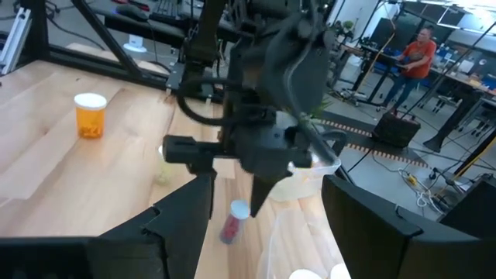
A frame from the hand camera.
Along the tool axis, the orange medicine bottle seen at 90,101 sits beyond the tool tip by 29.4 centimetres.
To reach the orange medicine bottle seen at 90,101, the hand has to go left.
